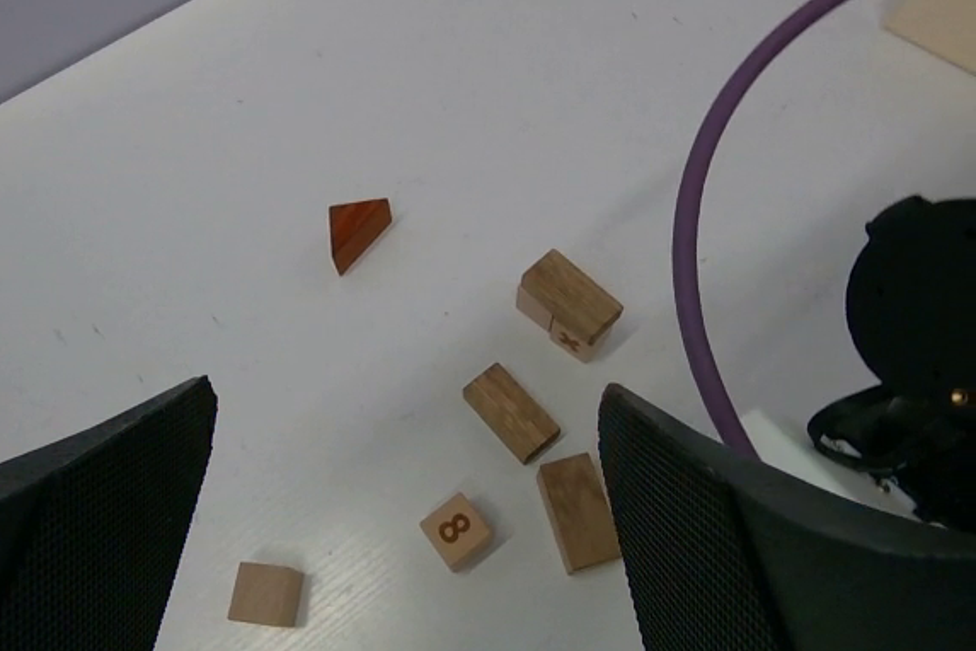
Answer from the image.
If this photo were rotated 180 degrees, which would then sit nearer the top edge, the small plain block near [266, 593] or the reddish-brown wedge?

the small plain block

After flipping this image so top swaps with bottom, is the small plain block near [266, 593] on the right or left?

left

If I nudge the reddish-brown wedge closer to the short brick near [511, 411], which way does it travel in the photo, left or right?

right

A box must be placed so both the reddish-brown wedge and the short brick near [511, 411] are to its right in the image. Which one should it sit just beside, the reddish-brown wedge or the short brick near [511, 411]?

the reddish-brown wedge

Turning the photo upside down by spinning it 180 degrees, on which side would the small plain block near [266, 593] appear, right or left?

right

